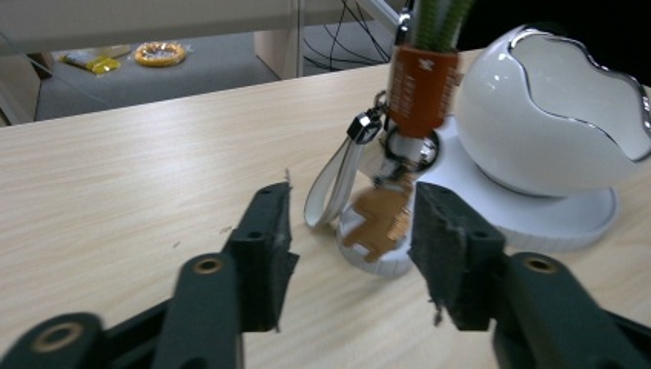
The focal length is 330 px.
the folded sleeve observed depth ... no folded sleeve in this image
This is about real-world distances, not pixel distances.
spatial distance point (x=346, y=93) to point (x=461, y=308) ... 34.8 centimetres
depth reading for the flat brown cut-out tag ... 17.7 centimetres
